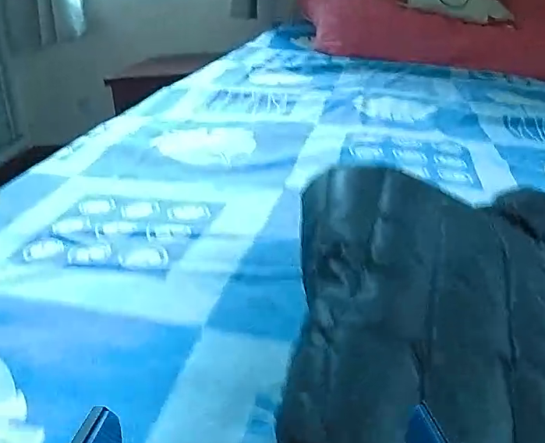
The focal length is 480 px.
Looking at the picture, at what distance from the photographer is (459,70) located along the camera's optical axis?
3.417 ft

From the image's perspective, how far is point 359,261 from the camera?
9.92 inches

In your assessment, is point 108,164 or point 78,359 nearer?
point 78,359

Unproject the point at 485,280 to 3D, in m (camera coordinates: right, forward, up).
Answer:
(0.116, 0.240, -0.029)

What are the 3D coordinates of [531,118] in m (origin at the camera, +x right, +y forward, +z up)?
(0.430, 0.704, 0.185)

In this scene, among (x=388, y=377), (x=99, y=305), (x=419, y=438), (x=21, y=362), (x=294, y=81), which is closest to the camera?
(x=419, y=438)

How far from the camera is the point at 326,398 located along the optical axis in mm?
174

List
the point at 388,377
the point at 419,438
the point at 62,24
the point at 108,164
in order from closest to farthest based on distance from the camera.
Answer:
the point at 419,438, the point at 388,377, the point at 108,164, the point at 62,24

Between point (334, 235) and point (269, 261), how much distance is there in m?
0.082

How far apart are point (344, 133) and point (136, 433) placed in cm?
48.5

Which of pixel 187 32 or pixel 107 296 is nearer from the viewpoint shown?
pixel 107 296

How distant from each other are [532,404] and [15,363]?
0.905 ft

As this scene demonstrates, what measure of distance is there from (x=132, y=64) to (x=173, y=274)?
1.757 m

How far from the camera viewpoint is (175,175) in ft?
1.650

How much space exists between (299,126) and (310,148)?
9.0 centimetres

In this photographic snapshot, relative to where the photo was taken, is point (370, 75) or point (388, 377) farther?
point (370, 75)

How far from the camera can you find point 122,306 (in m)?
0.297

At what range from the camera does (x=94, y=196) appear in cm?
46.1

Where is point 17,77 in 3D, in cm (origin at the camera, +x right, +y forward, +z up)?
(-121.6, 200.4, 73.8)

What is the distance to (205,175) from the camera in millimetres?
497

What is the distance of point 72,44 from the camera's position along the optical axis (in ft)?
6.129

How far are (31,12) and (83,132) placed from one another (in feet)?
2.070

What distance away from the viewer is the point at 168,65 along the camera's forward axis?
1629 mm
